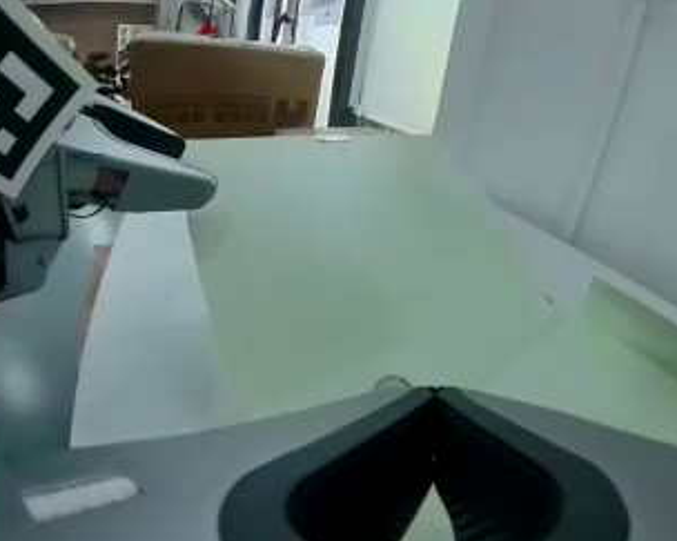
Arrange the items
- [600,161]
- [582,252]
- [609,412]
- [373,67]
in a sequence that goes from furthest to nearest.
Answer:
[373,67] > [582,252] > [600,161] > [609,412]

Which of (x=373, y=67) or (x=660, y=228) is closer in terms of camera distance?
(x=660, y=228)

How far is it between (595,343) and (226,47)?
889 millimetres

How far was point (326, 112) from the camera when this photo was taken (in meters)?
1.631

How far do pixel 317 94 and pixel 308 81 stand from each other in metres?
0.049

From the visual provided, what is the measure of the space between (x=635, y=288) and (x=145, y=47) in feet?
3.351

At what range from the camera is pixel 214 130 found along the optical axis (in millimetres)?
818

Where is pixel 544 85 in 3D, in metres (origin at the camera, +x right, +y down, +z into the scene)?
(0.348, -0.324, 0.456)

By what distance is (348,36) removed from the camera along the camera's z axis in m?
1.390

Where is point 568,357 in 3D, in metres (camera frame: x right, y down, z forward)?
(0.201, 0.086, 0.255)

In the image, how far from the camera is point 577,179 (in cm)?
45.2

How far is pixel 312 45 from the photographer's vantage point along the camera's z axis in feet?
5.767

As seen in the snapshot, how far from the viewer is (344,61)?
145.7 cm

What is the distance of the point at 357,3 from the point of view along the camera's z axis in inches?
51.01

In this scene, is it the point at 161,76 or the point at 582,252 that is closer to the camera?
the point at 582,252

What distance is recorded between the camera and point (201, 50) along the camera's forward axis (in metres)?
0.671

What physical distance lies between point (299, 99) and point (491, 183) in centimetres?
57.7

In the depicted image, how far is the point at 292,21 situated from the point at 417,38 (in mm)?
1222

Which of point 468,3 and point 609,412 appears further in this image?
point 468,3

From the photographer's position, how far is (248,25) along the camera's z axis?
2.587 meters

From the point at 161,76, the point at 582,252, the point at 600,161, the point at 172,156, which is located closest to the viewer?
the point at 172,156

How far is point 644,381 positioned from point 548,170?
1.349 ft

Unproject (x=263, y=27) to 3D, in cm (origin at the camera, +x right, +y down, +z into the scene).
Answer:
(-72.2, -193.9, 241.9)
